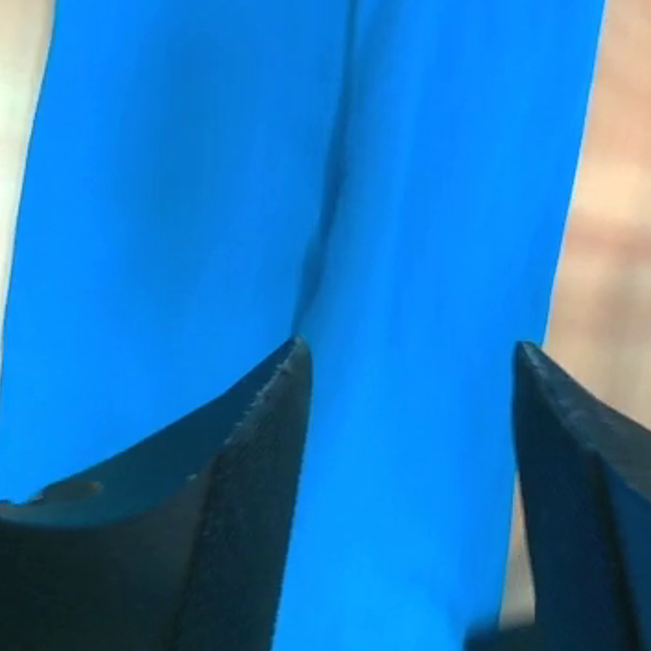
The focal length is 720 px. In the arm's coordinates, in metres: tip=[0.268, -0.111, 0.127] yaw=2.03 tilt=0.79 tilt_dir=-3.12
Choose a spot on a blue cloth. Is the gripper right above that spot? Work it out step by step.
Blue cloth: at (314, 104)
Going straight down, the gripper lands at: (286, 276)
Error right in the image ~ 0.009 m
Error up in the image ~ 0.058 m
Image right, in the arm's axes = (cos(yaw), sin(yaw)) = (cos(2.03), sin(2.03)) = (-0.443, 0.896)
Image up, in the arm's axes = (-sin(yaw), cos(yaw)) = (-0.896, -0.443)
Move = error right * image right + error up * image up = 0.009 * (-0.443, 0.896) + 0.058 * (-0.896, -0.443) = (-0.056, -0.018) m
New position = tip + move = (0.268, -0.111) + (-0.056, -0.018) = (0.212, -0.129) m
Distance to move = sqrt((-0.056)**2 + (-0.018)**2) = 0.059 m
Lined up (within 0.02 m)? 0.059 >= 0.02, so no
